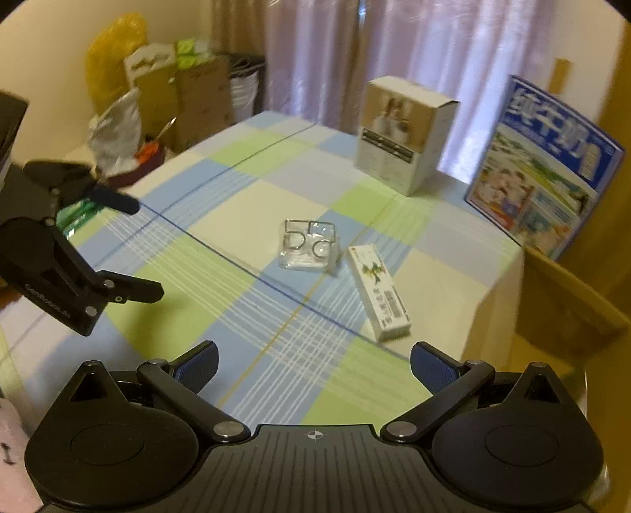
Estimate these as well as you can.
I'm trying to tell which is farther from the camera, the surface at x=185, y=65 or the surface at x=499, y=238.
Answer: the surface at x=185, y=65
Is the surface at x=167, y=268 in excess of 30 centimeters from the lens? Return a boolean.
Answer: true
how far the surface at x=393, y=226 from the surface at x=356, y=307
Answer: around 17.1 centimeters
